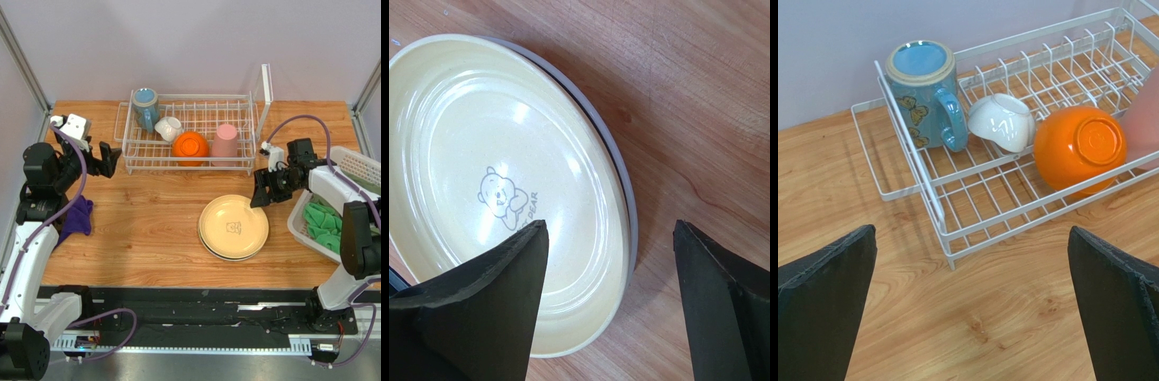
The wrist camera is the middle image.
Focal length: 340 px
Is the dark-rimmed plate at (620,171) less than 0.93 in from the gripper's fingertips?
Nope
Is the cream-yellow plate at (492,182) less than 2.7 in from the gripper's fingertips?
Nope
